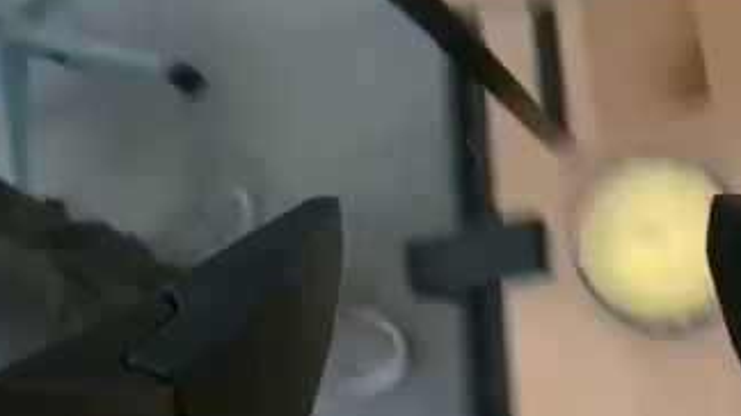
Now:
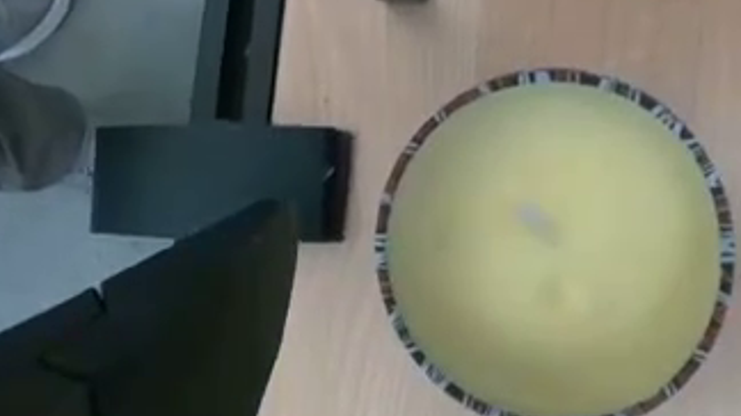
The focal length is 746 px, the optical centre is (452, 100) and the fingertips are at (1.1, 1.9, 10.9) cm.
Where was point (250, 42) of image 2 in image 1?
[478, 186]
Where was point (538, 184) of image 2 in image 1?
[644, 214]
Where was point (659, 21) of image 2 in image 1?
[694, 130]
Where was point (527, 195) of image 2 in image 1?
[642, 221]
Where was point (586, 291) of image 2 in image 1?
[678, 259]
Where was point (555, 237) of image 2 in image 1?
[660, 236]
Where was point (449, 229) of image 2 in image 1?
[607, 246]
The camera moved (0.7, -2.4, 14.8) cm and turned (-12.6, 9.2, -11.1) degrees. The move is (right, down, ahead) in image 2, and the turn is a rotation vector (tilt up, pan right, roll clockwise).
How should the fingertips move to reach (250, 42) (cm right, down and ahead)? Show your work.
Same point in image 1: (478, 186)
Lens distortion: small
Without the rotation = (478, 186) rotated by (12.6, -9.2, 11.1) degrees = (357, 14)
Shift in x = 357 - 250 = 107 px
Pixels from centre = 357 - 452 = -95 px
Depth = (focal length * move right - pixels from centre * move ahead) / shift = (746 * 0.7 - (-95) * 14.8) / 107 = (522.2 - (-1406)) / 107 = 1928.2 / 107 = 18.0 cm
Right of the camera = (x - centre x) * depth / focal length = (250 - 452) * 18.0 / 746 = -4.9 cm
Down from the camera = (y - centre y) * depth / focal length = (42 - 100) * 18.0 / 746 = -1.4 cm
Offset = (right, down, depth) - fingertips = (-4.9, -1.4, 18.0) - (1.1, 1.9, 10.9) = (-6.0, -3.3, 7.1) cm
Between the fingers? no
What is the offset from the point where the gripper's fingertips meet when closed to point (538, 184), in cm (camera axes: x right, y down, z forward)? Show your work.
Same point in image 1: (644, 214)
Lens distortion: small
Without the rotation = (644, 214) rotated by (12.6, -9.2, 11.1) degrees = (510, 71)
Shift in y = 71 - 184 = -113 px
Pixels from centre = 71 - 100 = -29 px
Depth = (focal length * move down - pixels from centre * move ahead) / shift = (746 * (-2.4) - (-29) * 14.8) / (-113) = (-1790.4 - (-429.2)) / (-113) = -1361.2 / (-113) = 12.0 cm
Right of the camera = (x - centre x) * depth / focal length = (538 - 452) * 12.0 / 746 = 1.4 cm
Down from the camera = (y - centre y) * depth / focal length = (184 - 100) * 12.0 / 746 = 1.4 cm
Offset = (right, down, depth) - fingertips = (1.4, 1.4, 12.0) - (1.1, 1.9, 10.9) = (0.3, -0.5, 1.1) cm
Between the fingers? maybe
